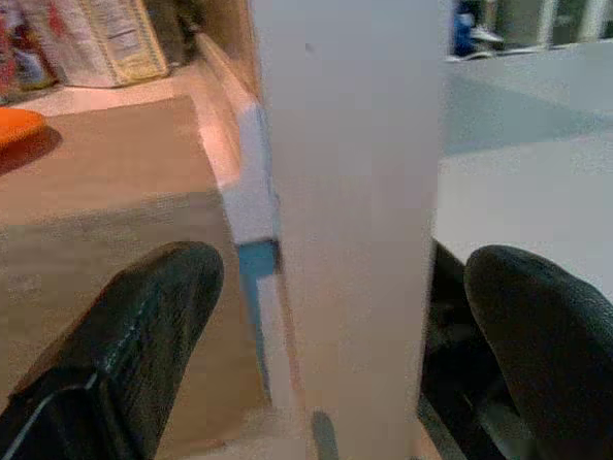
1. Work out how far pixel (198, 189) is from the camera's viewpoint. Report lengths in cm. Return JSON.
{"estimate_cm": 19.5}
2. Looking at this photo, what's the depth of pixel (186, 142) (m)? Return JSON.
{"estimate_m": 0.249}
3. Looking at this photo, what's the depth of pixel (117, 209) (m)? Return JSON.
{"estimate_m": 0.187}
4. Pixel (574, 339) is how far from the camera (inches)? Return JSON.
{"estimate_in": 2.7}
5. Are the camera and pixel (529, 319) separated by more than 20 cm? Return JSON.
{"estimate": false}
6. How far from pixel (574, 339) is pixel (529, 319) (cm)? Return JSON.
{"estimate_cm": 1.1}
